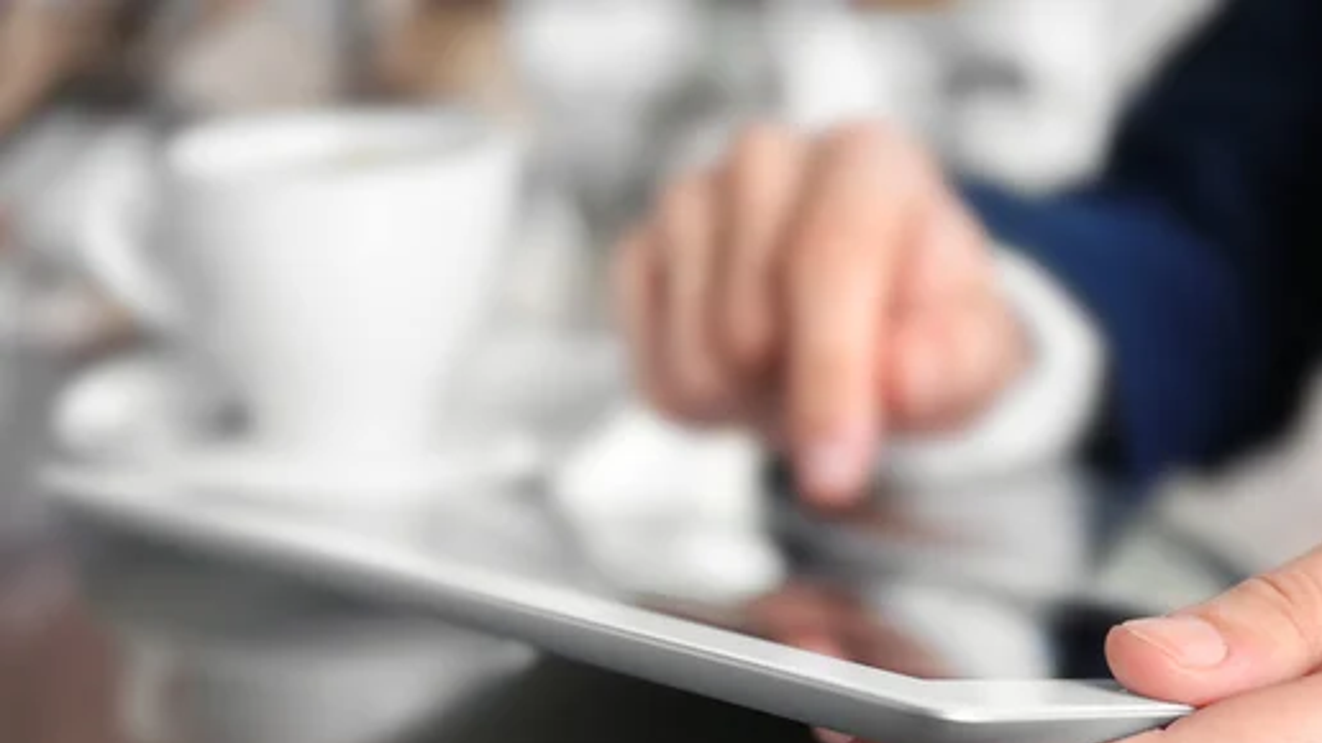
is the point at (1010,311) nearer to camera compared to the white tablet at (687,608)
no
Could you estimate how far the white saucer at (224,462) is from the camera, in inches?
22.4
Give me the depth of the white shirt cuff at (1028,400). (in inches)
25.3
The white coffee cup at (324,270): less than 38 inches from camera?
yes
